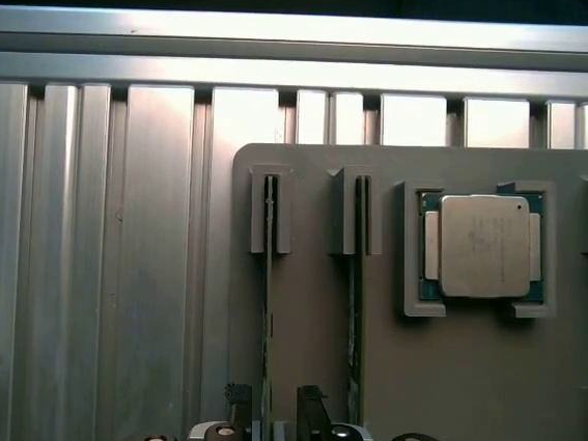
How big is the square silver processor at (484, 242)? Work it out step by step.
Real size ≈ 4.3 cm
Opposite edges: (484, 195), (484, 298)
Size in the image = 298 - 195 = 103 px
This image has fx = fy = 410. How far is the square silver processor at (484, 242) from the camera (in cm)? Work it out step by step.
Distance from the camera = focal length × real size / size in the image = 410 × 4.3 / 103 = 17.1 cm
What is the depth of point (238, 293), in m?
0.186
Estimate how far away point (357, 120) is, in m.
0.194
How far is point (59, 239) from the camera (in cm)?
19.3
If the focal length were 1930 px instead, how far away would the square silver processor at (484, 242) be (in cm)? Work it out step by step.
Distance from the camera = focal length × real size / size in the image = 1930 × 4.3 / 103 = 80.6 cm
